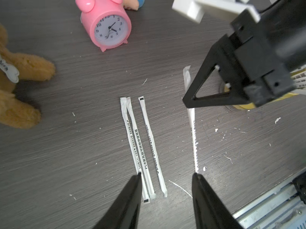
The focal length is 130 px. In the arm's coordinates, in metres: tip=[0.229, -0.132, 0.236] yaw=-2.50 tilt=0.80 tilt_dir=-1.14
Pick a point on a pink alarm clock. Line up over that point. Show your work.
Pink alarm clock: at (108, 27)
Spot straight below the gripper: (144, 163)
Error right in the image: about -0.103 m
Error up in the image: about 0.284 m
Image right, in the arm's axes = (cos(yaw), sin(yaw)) = (cos(-2.50), sin(-2.50)) = (-0.801, -0.598)
Image up, in the arm's axes = (-sin(yaw), cos(yaw)) = (0.598, -0.801)
Move = error right * image right + error up * image up = -0.103 * (-0.801, -0.598) + 0.284 * (0.598, -0.801) = (0.252, -0.166) m
Target = tip + move = (0.229, -0.132) + (0.252, -0.166) = (0.481, -0.298) m
Length of the move = sqrt(0.252^2 + (-0.166)^2) = 0.302 m
Lined up already (within 0.02 m)? 0.302 >= 0.02, so no
